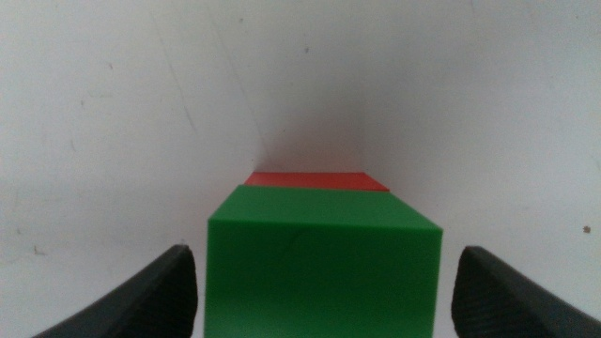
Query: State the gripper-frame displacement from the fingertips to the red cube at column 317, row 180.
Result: left 0.000 meters / up 0.008 meters / forward 0.054 meters
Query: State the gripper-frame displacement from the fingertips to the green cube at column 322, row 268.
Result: left 0.001 meters / up 0.014 meters / back 0.015 meters
